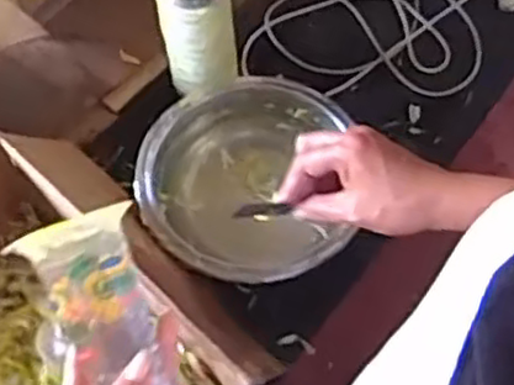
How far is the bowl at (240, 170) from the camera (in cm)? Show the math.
Endpoints: (149, 232), (356, 232)
True size ≈ 21.5 cm
Size in the image = 356 − 149 = 207 px
Focal length ≈ 830 px
Distance = focal length × true size ÷ size in the image = 830 × 21.5 ÷ 207 = 86.2 cm
